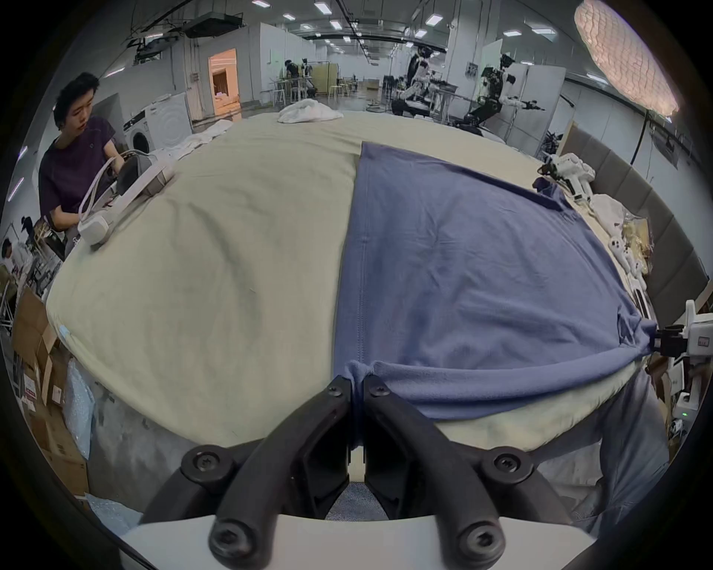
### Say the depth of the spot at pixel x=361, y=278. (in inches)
7.4 in

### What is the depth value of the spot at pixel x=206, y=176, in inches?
12.2 in

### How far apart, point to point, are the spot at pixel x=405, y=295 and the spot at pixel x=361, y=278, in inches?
1.6 in

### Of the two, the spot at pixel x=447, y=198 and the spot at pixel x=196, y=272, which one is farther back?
The spot at pixel x=447, y=198

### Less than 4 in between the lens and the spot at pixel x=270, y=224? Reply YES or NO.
NO

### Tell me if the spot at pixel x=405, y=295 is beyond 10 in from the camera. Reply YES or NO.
NO

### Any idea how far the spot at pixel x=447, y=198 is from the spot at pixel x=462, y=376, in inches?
10.0 in

